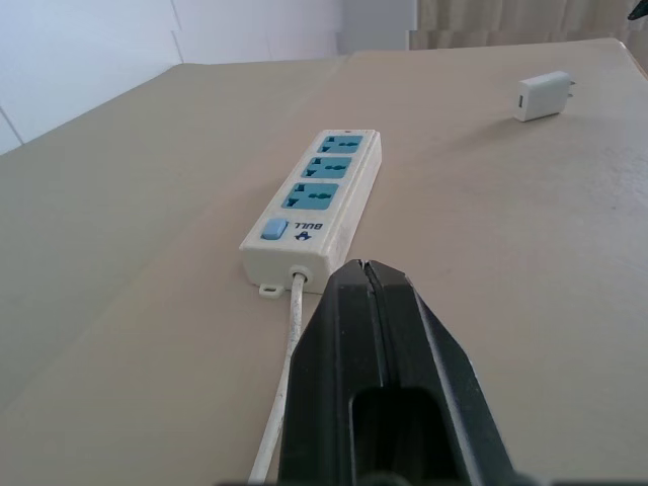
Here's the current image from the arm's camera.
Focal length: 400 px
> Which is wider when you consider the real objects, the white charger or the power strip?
the power strip
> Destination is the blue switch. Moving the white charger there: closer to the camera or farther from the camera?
closer
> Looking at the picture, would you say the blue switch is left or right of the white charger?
left
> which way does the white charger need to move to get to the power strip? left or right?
left
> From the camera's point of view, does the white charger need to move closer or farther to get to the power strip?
closer
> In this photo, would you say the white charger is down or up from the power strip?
up
